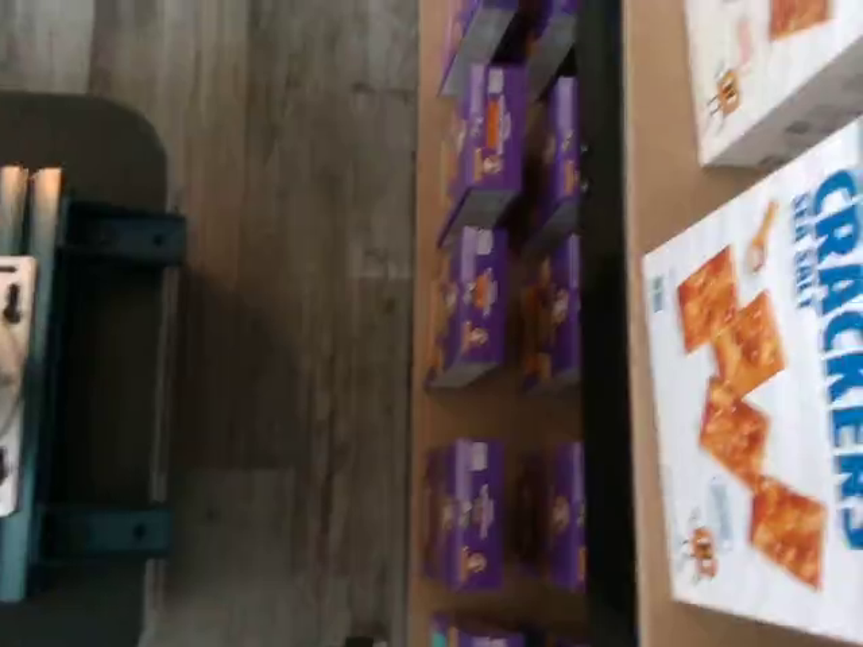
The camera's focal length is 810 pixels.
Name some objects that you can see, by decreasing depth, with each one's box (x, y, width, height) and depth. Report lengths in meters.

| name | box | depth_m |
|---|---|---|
| purple box | [527, 0, 51, 101] | 0.937 |
| purple box | [440, 0, 79, 96] | 0.918 |
| purple box | [522, 235, 59, 157] | 0.905 |
| purple box | [526, 77, 55, 179] | 0.903 |
| purple box | [438, 65, 89, 176] | 0.843 |
| purple box | [426, 228, 82, 160] | 0.815 |
| purple box | [549, 442, 38, 148] | 0.810 |
| purple box | [438, 439, 66, 151] | 0.779 |
| white cracker box | [686, 0, 177, 167] | 0.314 |
| white cracker box | [643, 121, 220, 523] | 0.269 |

